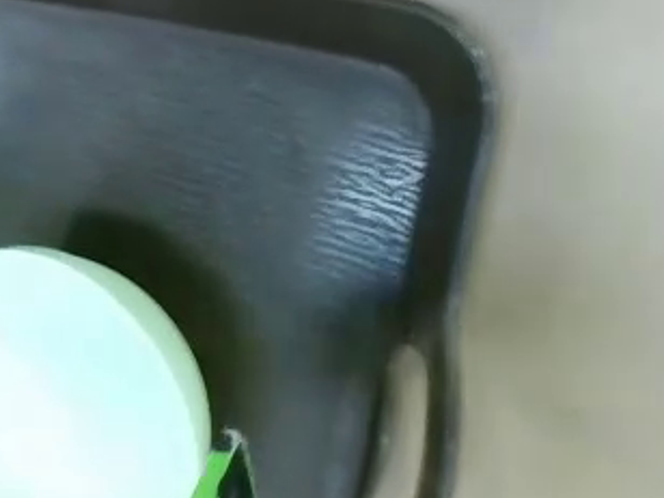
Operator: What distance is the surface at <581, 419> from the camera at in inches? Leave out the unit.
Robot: 9.8
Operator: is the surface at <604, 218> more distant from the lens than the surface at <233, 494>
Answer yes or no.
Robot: Yes
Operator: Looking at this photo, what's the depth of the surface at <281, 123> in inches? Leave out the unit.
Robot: 9.9
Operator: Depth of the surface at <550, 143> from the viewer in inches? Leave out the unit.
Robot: 9.3
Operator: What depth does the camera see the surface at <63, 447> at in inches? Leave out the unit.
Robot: 9.2
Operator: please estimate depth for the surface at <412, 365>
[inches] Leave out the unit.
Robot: 10.1
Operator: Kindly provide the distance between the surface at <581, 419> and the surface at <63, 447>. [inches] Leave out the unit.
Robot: 6.6
